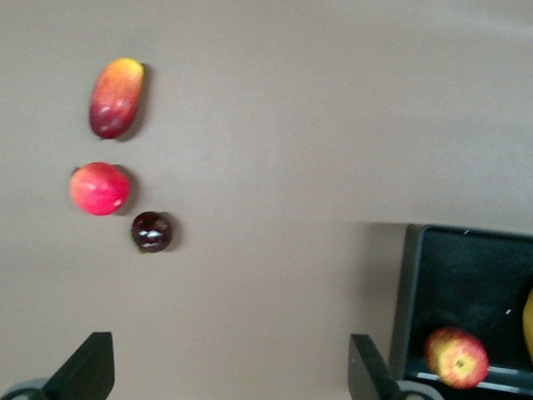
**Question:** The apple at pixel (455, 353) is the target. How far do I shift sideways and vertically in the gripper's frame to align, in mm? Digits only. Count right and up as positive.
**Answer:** [261, -156]

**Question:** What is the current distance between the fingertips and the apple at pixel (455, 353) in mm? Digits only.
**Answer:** 444

